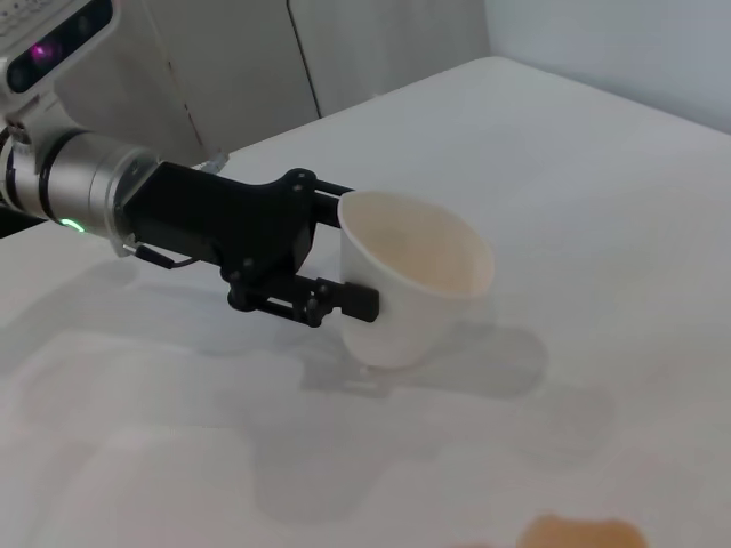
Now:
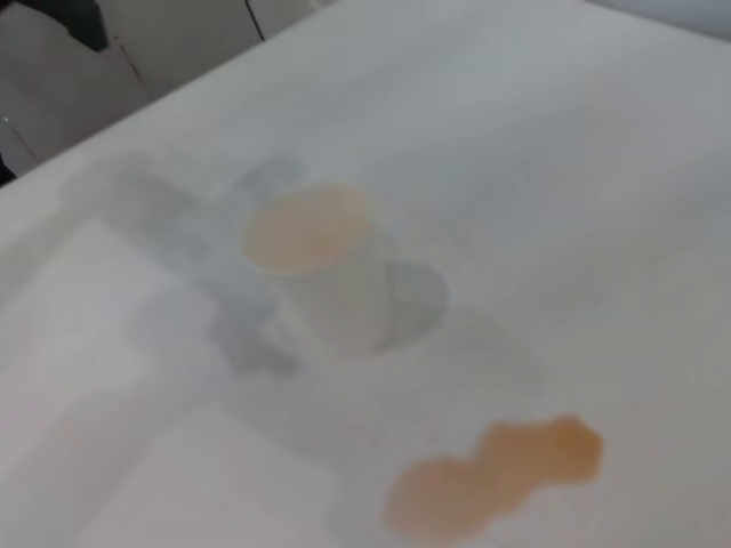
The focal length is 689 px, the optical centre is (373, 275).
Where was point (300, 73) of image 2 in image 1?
[363, 144]
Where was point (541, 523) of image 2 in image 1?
out of view
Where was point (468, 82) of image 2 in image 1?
[530, 169]
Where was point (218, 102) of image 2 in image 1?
[279, 162]
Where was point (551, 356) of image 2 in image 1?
[603, 448]
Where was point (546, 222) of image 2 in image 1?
[604, 309]
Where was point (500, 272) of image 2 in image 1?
[553, 354]
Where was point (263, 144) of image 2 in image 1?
hidden
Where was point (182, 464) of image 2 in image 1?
[193, 510]
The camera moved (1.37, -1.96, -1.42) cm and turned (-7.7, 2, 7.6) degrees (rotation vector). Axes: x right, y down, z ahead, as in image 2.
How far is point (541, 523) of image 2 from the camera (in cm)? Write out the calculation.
Match in image 1: out of view, so can't triangulate
Depth ~ 30.1 cm
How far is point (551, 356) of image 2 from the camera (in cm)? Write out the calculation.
Match in image 1: (603, 448)
Lens distortion: small
With the camera's turn undone = (603, 448) rotated by (7.7, -2, -7.6) degrees = (586, 322)
Parallax in x = 586 - 551 = 35 px
Pixels from centre = 586 - 373 = 213 px
Depth = (focal length * move right - pixels from centre * move ahead) / parallax = (689 * 1.37 - 213 * (-1.42)) / 35 = (943.93 - (-302.46)) / 35 = 1246.39 / 35 = 35.6 cm
